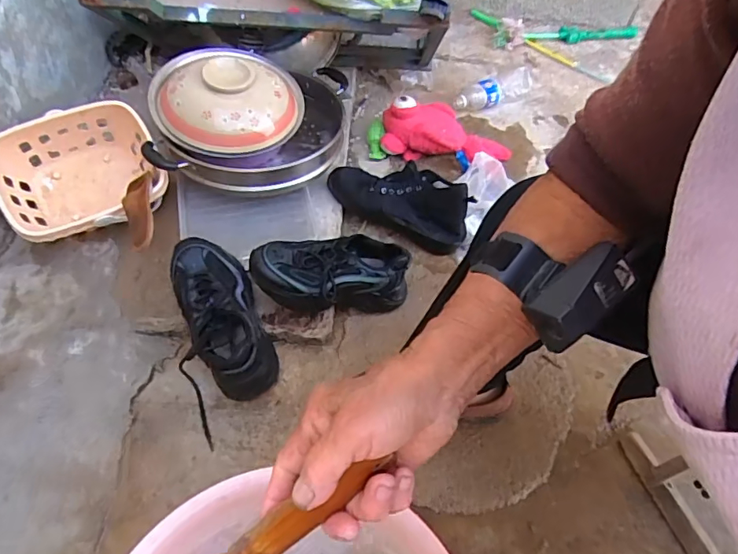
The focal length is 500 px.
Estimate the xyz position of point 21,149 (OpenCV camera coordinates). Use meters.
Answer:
(-0.569, -0.212, 0.810)

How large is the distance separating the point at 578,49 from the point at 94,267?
4.336ft

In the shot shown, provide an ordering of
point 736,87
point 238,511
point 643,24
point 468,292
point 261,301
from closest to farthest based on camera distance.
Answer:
point 736,87 → point 468,292 → point 238,511 → point 261,301 → point 643,24

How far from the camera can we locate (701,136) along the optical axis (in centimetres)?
21.3

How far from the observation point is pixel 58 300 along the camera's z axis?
0.78 m

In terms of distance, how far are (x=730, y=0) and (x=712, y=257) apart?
0.350 ft

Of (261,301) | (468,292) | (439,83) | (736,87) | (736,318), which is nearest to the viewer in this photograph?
(736,87)

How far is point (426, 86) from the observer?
118.2 cm

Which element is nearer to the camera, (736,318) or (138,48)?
(736,318)

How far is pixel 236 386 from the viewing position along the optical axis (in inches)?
27.72

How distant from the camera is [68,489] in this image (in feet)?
2.12

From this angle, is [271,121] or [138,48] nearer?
[271,121]

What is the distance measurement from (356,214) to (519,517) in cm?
54.0

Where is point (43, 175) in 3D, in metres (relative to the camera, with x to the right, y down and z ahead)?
(-0.556, -0.177, 0.850)

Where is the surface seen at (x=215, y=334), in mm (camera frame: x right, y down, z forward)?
(-210, 76, 695)

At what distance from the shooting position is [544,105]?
1200mm

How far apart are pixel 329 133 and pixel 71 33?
0.53 metres

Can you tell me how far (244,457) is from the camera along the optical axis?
0.68 m

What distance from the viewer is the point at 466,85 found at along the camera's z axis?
122.6 centimetres

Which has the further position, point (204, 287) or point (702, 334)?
point (204, 287)

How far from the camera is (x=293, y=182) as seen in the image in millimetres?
842

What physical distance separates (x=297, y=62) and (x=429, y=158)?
34.3cm

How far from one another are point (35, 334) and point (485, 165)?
0.79 metres
